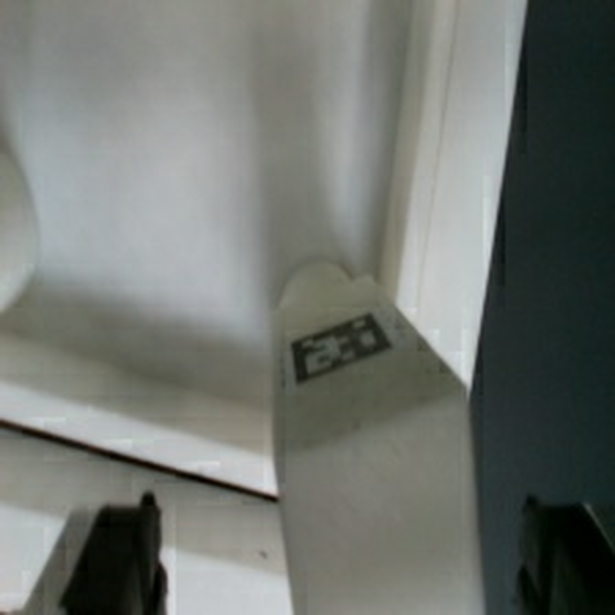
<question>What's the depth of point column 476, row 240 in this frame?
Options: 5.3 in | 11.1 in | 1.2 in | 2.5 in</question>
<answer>5.3 in</answer>
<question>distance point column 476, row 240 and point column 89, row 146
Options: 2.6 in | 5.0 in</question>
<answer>5.0 in</answer>
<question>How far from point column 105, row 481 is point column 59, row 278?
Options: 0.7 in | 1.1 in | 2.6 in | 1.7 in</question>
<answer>1.7 in</answer>
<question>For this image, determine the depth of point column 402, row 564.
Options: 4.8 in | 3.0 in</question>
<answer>3.0 in</answer>
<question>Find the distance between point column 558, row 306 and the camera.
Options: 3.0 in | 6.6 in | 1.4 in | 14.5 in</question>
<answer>6.6 in</answer>
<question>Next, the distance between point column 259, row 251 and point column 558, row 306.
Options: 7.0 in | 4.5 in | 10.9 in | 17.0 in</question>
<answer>4.5 in</answer>
